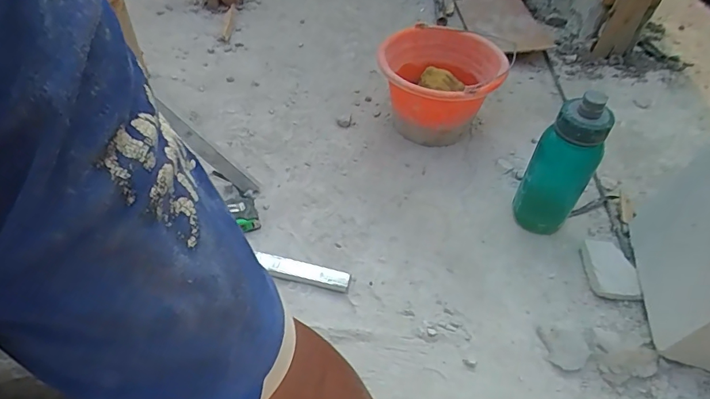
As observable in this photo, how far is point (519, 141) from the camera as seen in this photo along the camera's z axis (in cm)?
98.1

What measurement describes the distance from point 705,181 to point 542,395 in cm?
38.8

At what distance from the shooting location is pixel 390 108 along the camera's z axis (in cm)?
101.1

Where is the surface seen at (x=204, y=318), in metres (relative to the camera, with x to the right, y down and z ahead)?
(-0.059, 0.047, 0.178)

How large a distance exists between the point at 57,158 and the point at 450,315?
633mm

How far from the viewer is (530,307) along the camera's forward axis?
71.4 centimetres

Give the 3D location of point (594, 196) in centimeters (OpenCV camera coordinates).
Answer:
(46.5, -0.5, 88.2)

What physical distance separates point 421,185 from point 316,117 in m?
0.30

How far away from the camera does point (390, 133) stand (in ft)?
3.21

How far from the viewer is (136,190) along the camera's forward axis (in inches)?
6.11

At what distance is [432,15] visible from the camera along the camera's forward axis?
1474 mm

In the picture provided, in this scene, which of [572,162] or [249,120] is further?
[249,120]

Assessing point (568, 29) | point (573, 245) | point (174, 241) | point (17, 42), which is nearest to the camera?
point (17, 42)

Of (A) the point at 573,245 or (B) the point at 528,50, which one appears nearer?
(A) the point at 573,245

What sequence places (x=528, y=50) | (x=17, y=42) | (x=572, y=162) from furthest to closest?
1. (x=528, y=50)
2. (x=572, y=162)
3. (x=17, y=42)

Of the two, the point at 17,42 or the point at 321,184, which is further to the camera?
the point at 321,184

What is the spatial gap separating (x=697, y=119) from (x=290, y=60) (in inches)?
40.73

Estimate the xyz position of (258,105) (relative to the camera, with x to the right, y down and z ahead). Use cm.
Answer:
(-22.5, -21.8, 105.4)

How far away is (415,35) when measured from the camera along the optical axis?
992 millimetres

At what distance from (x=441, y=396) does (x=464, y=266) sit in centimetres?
22.2

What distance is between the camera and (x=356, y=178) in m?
0.89

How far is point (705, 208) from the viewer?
64.3 centimetres

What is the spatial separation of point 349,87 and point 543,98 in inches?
19.35
